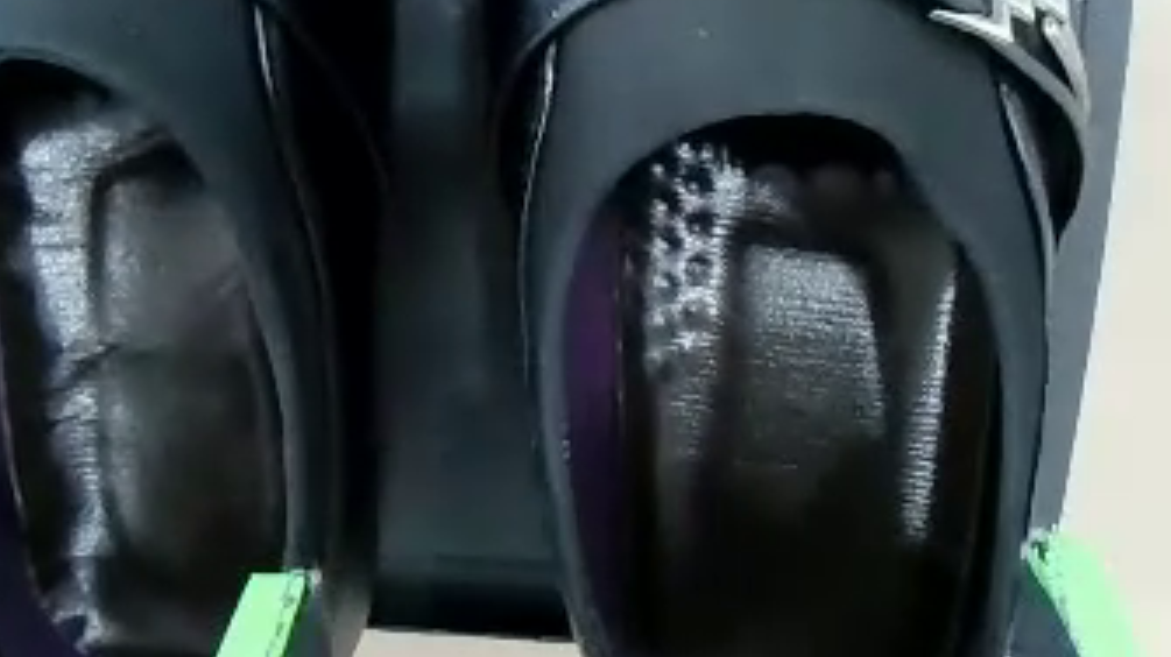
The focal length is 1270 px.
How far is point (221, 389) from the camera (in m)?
0.19
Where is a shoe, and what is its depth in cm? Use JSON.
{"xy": [795, 92], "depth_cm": 13.8}
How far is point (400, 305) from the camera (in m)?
0.24
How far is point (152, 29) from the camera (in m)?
0.14
